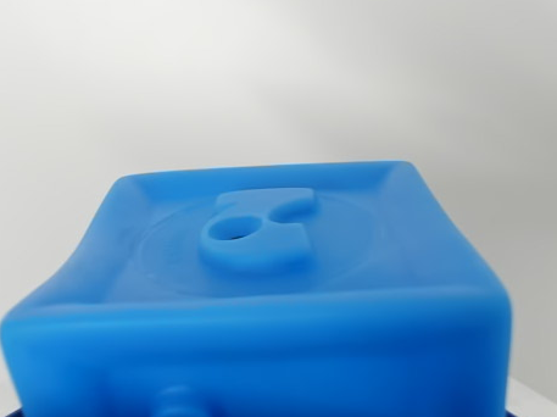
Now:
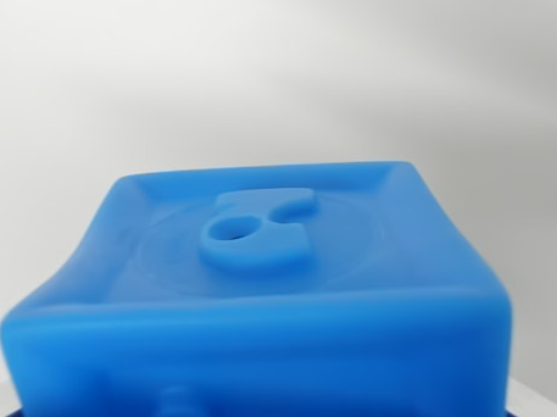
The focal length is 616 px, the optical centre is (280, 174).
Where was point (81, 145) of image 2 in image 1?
[60, 252]
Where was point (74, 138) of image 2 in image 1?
[55, 244]
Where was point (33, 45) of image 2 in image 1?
[34, 149]
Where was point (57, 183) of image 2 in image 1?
[27, 283]
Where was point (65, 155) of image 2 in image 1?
[41, 258]
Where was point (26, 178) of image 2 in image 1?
out of view
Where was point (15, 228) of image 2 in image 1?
out of view
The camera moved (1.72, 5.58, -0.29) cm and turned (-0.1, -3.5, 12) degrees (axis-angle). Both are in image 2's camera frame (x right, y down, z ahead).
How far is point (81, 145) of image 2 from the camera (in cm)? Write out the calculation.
In image 1: (60, 252)
Lens distortion: small
With the camera's turn undone = (60, 252) rotated by (0.1, 3.5, -12) degrees = (122, 289)
Disparity in y = 289 - 145 = 144 px
Pixels from centre = 289 - 174 = 115 px
Depth = (focal length * move down - pixels from centre * move ahead) / disparity = (616 * 5.58 - 115 * (-0.29)) / 144 = (3437.28 - (-33.35)) / 144 = 3470.63 / 144 = 24.1 cm
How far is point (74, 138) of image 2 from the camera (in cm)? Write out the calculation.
In image 1: (55, 244)
Lens distortion: small
With the camera's turn undone = (55, 244) rotated by (0.1, 3.5, -12) degrees = (115, 282)
Disparity in y = 282 - 138 = 144 px
Pixels from centre = 282 - 174 = 108 px
Depth = (focal length * move down - pixels from centre * move ahead) / disparity = (616 * 5.58 - 108 * (-0.29)) / 144 = (3437.28 - (-31.32)) / 144 = 3468.6 / 144 = 24.1 cm
